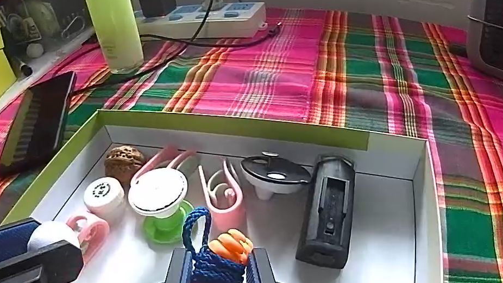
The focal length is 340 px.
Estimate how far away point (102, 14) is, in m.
0.330
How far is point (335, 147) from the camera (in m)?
0.201
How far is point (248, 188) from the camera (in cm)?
21.6
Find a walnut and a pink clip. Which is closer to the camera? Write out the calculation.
Walnut: pixel (123, 162), depth ≈ 22.2 cm
Pink clip: pixel (92, 231), depth ≈ 19.8 cm
Depths: 19.8 < 22.2
Closer: pink clip
